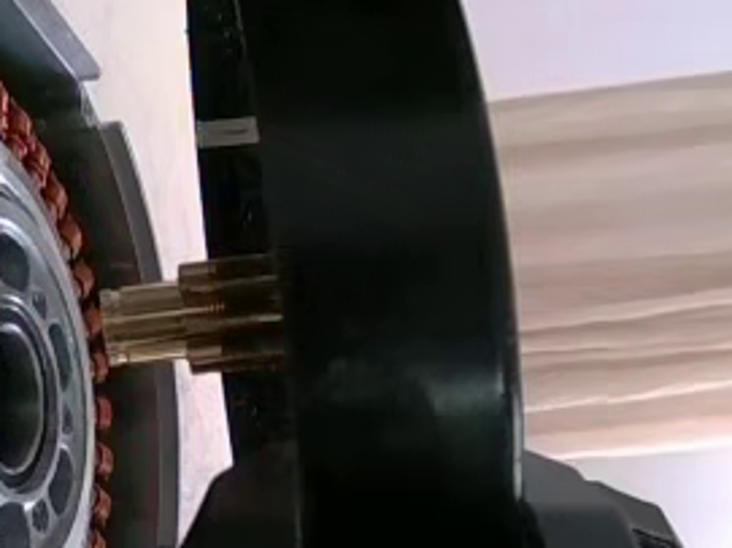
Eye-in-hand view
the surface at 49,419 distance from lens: 13.2 cm
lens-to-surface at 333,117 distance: 7.1 cm
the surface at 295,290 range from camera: 6.8 cm
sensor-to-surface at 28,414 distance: 12.7 cm
